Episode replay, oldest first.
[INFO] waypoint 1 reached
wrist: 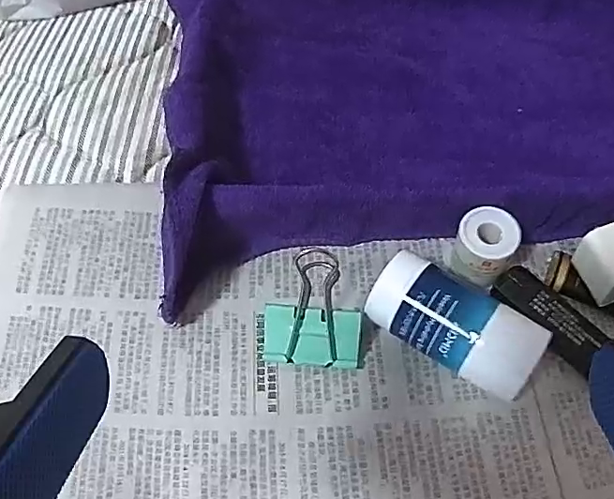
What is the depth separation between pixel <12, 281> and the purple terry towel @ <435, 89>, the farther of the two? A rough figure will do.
71 millimeters, approximately.

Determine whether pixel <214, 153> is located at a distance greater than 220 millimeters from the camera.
Yes

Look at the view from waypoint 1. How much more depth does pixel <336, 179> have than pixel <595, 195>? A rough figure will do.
About 48 millimeters further away.

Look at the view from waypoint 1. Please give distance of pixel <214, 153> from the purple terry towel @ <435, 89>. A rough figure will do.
About 149 millimeters.

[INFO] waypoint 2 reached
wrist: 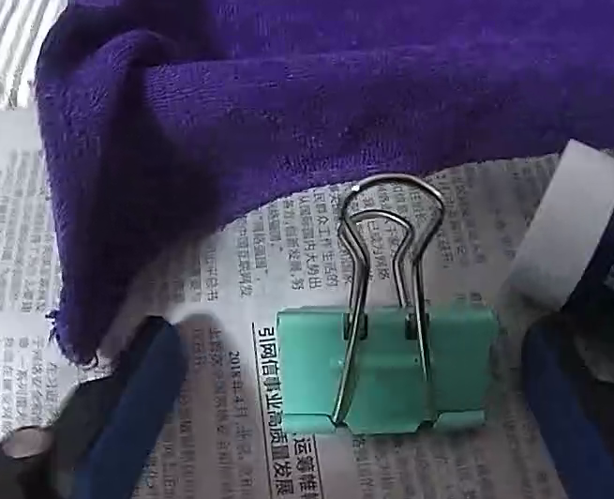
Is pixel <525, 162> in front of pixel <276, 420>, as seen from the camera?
No

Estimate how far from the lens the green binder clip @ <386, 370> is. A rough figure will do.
108 millimeters, roughly.

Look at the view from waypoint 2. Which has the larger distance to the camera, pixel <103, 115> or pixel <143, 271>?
Pixel <143, 271>.

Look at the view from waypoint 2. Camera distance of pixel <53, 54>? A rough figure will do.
That's 106 millimeters.

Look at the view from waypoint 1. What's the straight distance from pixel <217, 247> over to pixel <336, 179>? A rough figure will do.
That's roughly 76 millimeters.

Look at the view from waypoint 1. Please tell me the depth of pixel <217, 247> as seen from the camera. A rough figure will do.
Depth: 267 millimeters.

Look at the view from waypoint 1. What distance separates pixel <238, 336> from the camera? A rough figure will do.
The depth is 259 millimeters.

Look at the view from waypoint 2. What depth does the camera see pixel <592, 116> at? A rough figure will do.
I'd estimate 131 millimeters.

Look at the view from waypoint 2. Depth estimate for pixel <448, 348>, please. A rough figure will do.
The camera is 107 millimeters from pixel <448, 348>.

